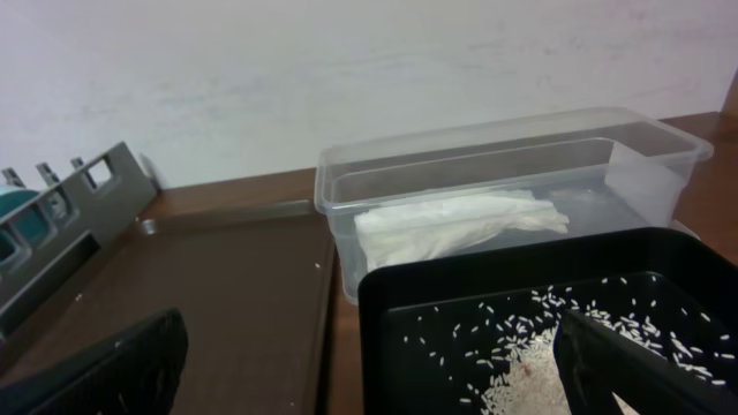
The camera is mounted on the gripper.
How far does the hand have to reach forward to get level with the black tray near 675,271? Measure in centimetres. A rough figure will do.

19 centimetres

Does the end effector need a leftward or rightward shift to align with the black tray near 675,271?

right

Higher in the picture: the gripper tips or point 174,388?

the gripper tips

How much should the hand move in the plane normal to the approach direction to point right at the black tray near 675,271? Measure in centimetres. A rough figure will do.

25 centimetres right, then 11 centimetres down

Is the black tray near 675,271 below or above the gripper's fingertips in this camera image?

above

